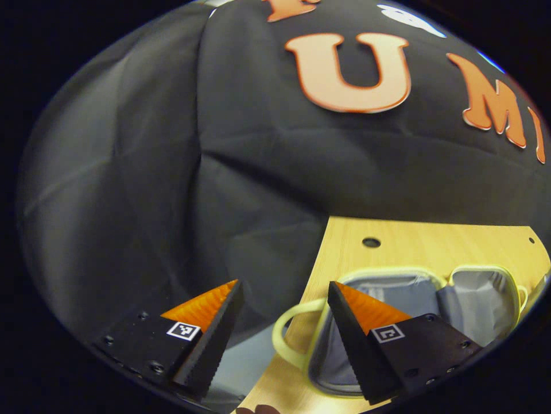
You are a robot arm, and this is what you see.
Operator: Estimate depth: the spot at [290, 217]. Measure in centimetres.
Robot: 57.3 cm
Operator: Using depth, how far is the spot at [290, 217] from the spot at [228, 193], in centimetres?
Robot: 21.2 cm
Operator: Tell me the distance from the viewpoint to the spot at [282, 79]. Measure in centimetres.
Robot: 39.9 cm
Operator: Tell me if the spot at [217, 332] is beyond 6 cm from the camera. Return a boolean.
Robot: True
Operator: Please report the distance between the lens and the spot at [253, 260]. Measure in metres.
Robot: 0.615 m
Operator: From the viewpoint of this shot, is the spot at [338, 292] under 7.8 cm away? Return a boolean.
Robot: False
